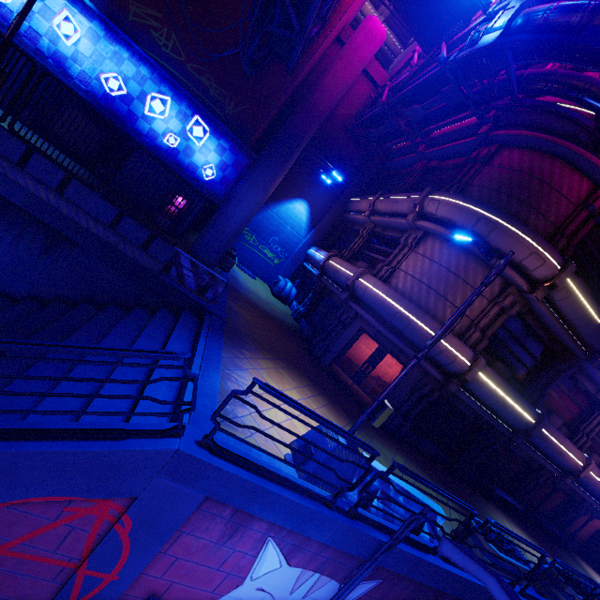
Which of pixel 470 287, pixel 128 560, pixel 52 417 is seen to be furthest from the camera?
pixel 470 287

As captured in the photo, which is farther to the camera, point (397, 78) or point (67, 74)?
point (397, 78)

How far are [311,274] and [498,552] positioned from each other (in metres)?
17.8

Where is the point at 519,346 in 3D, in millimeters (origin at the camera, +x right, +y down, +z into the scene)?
(9773, 2063, 13336)

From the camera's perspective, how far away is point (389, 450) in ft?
35.1

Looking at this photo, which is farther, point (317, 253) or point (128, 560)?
point (317, 253)

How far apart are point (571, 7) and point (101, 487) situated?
15.2 meters

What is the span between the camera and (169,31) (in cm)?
1320

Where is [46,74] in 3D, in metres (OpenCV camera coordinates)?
(-6.36, -5.65, 7.52)

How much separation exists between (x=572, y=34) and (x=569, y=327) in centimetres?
1014

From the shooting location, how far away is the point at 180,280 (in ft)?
33.4

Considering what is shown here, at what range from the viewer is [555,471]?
49.3 feet

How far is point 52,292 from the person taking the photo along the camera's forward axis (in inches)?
351

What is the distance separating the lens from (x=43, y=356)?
643cm

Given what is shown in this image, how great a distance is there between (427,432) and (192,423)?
12379mm

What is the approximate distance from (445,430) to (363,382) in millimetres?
4700

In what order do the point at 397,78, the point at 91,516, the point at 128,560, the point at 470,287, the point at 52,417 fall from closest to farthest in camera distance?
the point at 91,516 → the point at 128,560 → the point at 52,417 → the point at 470,287 → the point at 397,78

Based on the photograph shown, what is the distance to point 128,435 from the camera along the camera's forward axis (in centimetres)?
393

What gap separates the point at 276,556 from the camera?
17.4 feet

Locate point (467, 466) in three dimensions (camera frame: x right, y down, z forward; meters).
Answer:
(7.86, 7.82, 14.09)

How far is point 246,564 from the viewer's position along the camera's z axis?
5.20 m

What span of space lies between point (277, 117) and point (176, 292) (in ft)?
53.5

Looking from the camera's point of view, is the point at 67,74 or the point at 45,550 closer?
the point at 45,550
